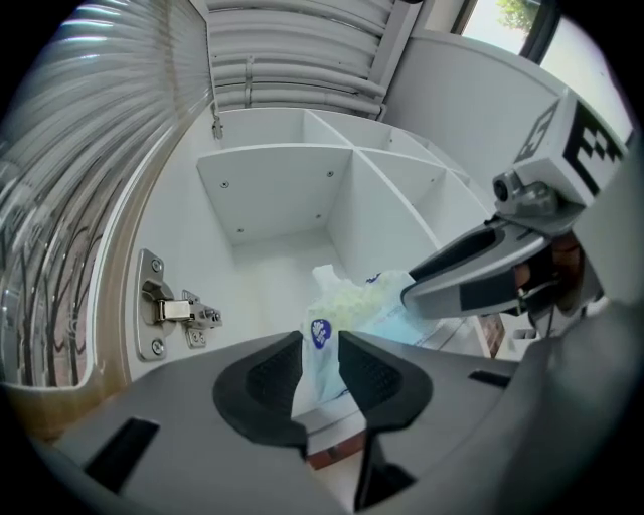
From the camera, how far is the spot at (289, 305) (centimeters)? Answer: Approx. 33.4 cm.
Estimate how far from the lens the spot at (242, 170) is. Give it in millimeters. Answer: Approx. 213 mm.
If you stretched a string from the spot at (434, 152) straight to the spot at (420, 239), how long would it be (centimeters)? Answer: Approx. 83.0 cm.
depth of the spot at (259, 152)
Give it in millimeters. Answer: Approx. 199 mm.
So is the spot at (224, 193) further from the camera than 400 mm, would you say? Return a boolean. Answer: False
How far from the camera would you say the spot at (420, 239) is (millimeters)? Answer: Approx. 187 mm.
